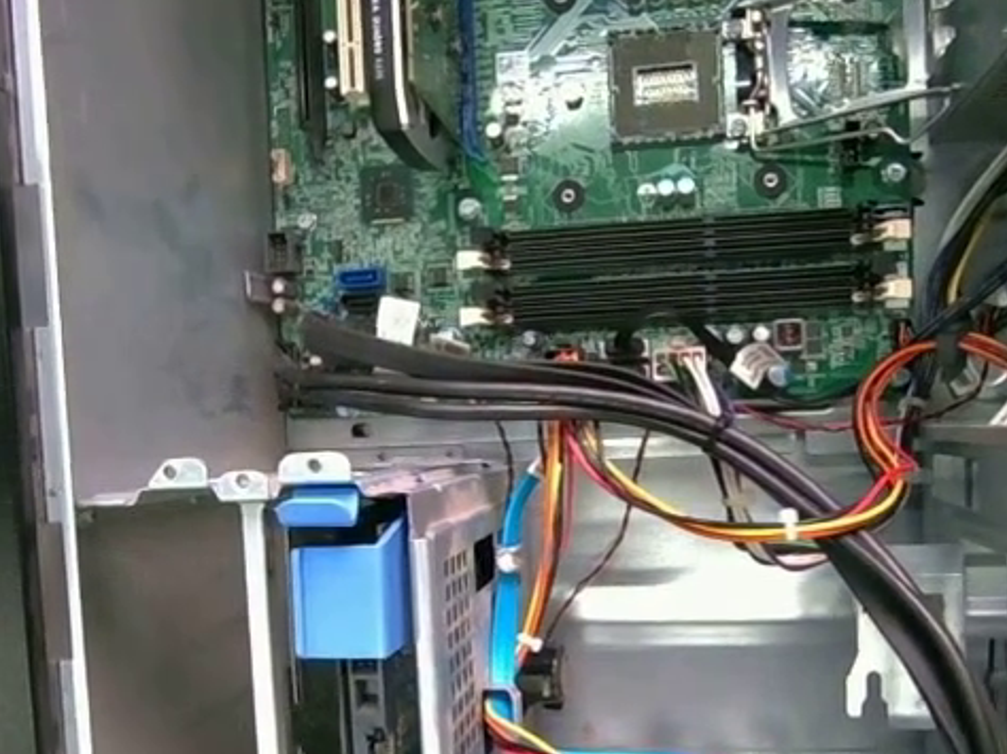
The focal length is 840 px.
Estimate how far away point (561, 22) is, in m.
0.316
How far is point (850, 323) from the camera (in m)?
0.306
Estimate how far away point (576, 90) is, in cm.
31.6
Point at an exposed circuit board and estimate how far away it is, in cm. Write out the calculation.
Location: (517, 160)
Endpoints: (272, 174), (908, 174)
Apparent size = 908 - 272 = 636 px
Actual size: about 24.0 cm
Depth = focal length * actual size / apparent size = 840 * 24.0 / 636 = 31.7 cm
